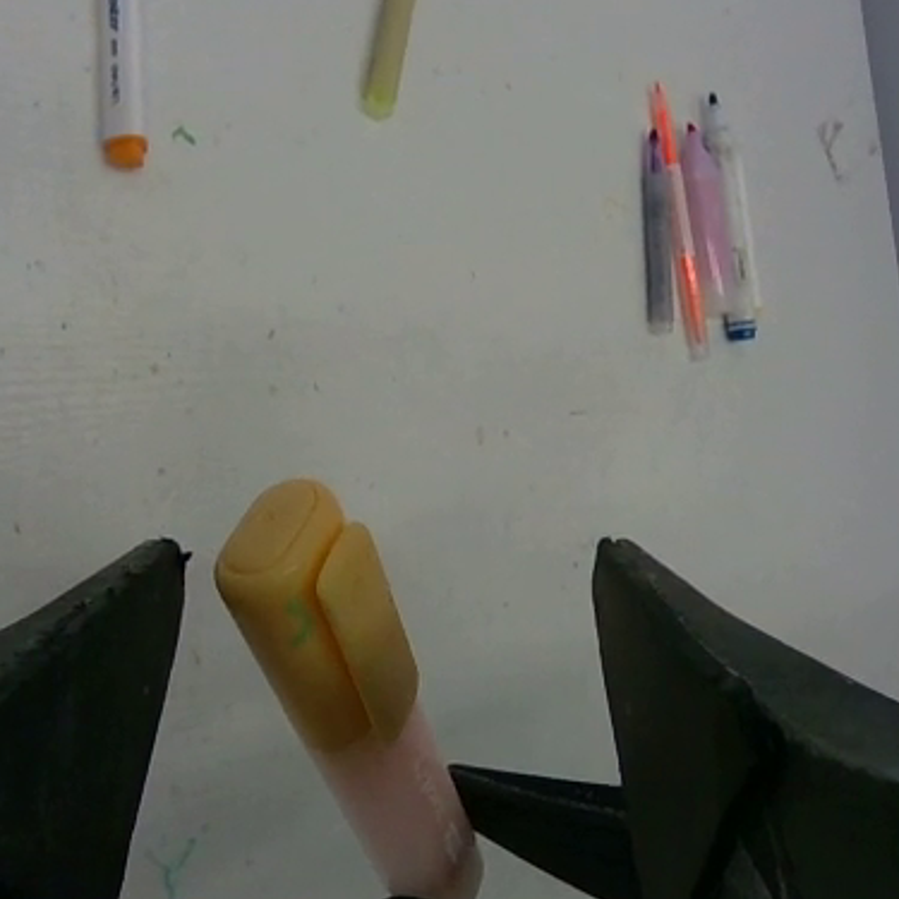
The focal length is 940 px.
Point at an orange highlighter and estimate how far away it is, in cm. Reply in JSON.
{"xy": [300, 576], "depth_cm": 13.0}
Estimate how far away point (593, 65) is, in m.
0.456
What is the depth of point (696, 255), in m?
0.490
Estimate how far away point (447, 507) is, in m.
0.358
